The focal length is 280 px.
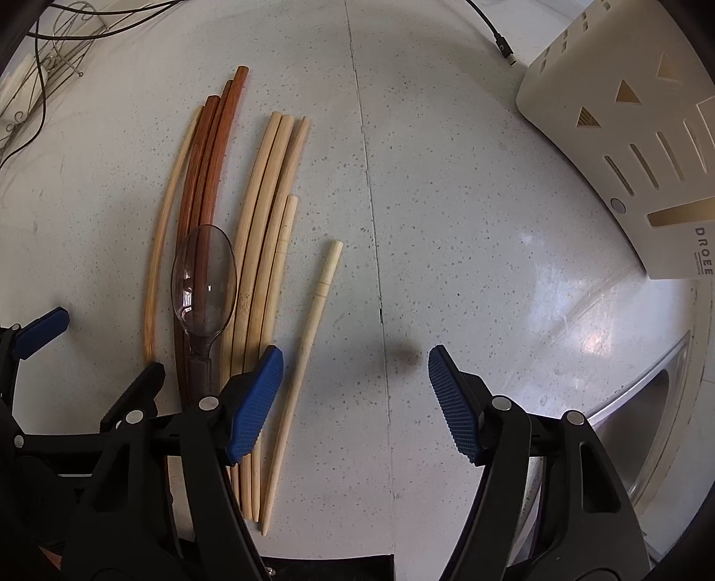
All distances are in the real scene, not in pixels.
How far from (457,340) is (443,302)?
2.2cm

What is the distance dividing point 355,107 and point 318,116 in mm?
21

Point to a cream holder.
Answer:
(625, 146)

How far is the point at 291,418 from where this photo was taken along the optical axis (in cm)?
12.8

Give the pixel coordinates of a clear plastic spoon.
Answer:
(203, 276)

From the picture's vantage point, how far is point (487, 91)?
13.9 centimetres

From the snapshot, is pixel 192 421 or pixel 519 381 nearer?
pixel 192 421

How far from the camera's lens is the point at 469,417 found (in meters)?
0.075

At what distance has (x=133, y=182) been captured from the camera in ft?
0.404

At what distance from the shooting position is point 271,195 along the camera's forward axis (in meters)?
0.125

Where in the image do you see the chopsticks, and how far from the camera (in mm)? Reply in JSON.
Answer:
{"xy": [259, 232], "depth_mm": 124}

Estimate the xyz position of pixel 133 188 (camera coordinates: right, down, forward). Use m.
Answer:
(-0.139, -0.060, 0.123)

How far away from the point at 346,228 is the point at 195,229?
0.076m

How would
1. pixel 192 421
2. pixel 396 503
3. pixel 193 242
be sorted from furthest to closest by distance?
pixel 396 503, pixel 193 242, pixel 192 421

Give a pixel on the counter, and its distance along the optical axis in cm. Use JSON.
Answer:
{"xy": [468, 223], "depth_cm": 13.8}

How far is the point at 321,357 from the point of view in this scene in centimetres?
13.3

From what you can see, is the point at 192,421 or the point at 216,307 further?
the point at 216,307

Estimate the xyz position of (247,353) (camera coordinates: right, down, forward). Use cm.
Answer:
(-5.3, 3.5, 12.5)

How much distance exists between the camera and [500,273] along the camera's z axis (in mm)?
139

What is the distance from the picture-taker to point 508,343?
0.140 metres
